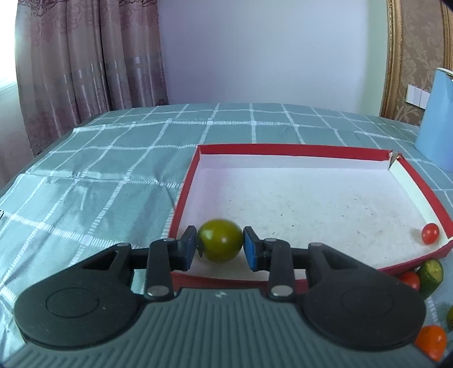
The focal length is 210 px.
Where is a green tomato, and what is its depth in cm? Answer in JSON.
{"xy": [219, 235], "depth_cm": 13.9}
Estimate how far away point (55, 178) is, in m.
0.285
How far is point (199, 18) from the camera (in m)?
0.888
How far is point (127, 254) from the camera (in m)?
0.084
